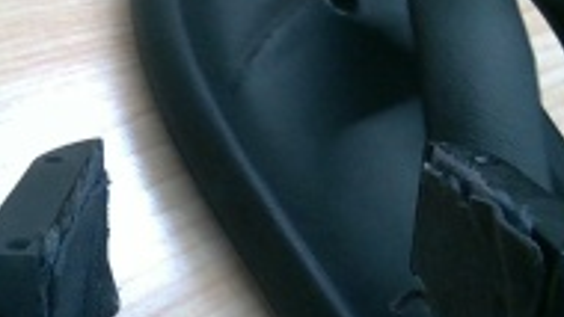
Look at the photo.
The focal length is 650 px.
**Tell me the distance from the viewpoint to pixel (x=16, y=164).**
Maybe 15.0 cm.

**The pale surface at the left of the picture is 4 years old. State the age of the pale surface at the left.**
4 years

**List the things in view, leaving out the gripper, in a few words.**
dark clog, light wooden surface

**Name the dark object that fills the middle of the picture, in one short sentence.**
It is a dark clog.

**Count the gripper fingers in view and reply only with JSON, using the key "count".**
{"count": 2}

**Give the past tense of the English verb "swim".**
swam

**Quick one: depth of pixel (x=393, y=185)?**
Around 18.2 cm.

